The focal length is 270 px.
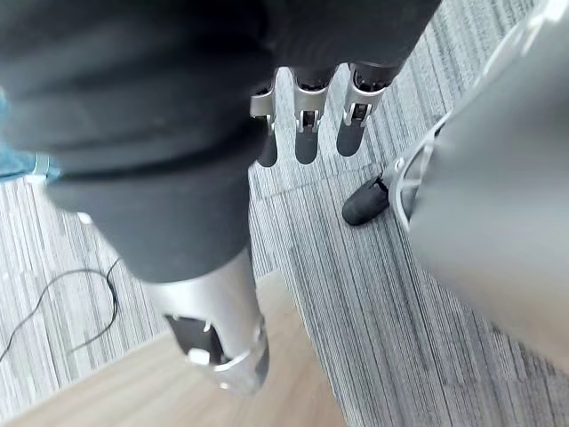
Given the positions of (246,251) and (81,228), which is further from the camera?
(81,228)

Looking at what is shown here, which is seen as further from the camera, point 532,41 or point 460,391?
point 460,391

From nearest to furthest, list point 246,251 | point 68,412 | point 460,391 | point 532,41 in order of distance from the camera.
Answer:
point 246,251
point 532,41
point 68,412
point 460,391

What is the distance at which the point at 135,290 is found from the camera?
818 mm

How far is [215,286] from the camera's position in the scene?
7.1cm

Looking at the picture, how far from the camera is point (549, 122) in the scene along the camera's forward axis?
100mm

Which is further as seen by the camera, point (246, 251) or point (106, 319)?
point (106, 319)

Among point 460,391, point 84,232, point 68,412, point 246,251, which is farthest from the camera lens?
point 84,232

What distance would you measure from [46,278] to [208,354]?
1134 mm

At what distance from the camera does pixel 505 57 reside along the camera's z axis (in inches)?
5.21

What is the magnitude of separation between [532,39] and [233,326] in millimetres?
168

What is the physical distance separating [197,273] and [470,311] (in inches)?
25.24

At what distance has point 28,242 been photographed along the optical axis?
917mm

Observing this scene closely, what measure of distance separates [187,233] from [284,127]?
646 mm

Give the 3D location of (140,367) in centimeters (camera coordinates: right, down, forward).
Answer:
(-13.4, 14.2, 26.3)

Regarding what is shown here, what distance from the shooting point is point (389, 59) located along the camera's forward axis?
0.079 metres

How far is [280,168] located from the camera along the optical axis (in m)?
0.667

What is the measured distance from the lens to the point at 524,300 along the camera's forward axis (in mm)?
117

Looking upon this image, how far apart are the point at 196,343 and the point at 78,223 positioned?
0.977 metres

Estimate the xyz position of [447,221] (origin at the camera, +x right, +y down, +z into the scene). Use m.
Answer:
(0.097, 0.000, 0.152)

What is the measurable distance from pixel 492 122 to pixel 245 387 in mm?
157

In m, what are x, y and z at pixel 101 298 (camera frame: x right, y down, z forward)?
(-0.559, 0.242, 0.859)

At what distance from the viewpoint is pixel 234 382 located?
0.087 meters
